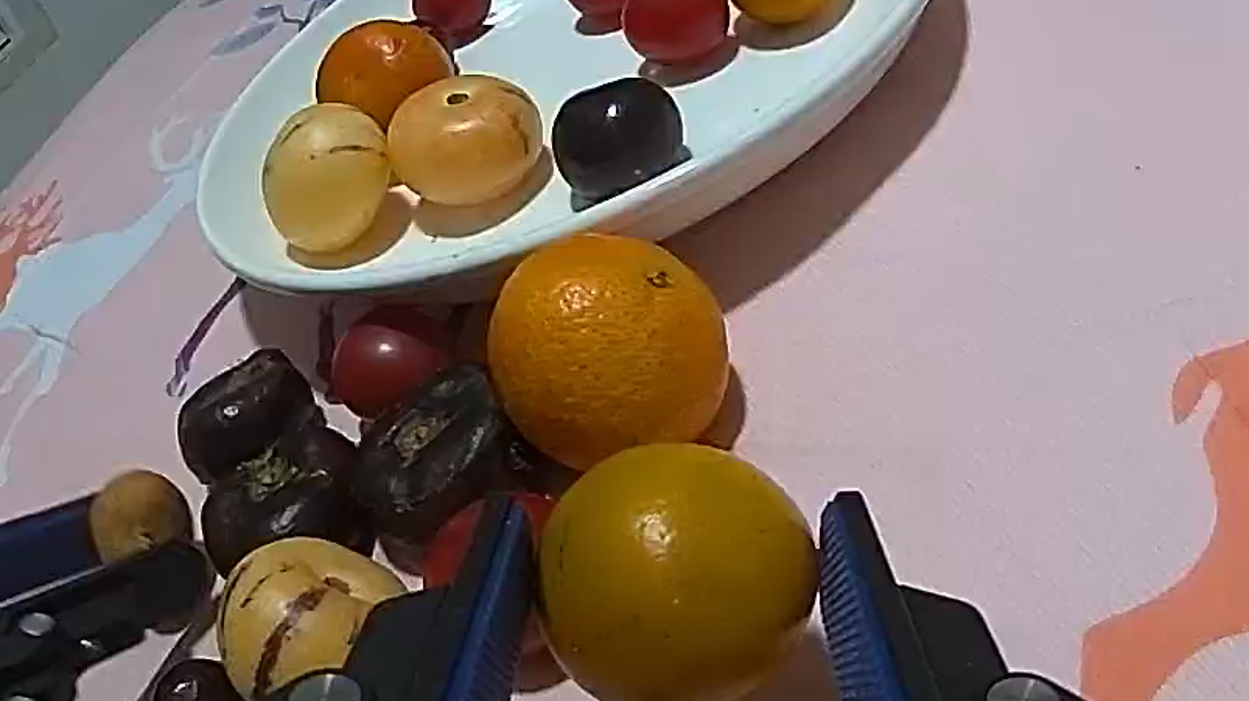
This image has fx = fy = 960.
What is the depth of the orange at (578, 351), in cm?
18.3
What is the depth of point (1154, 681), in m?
0.124
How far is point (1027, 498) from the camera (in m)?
0.156
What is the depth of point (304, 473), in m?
0.197
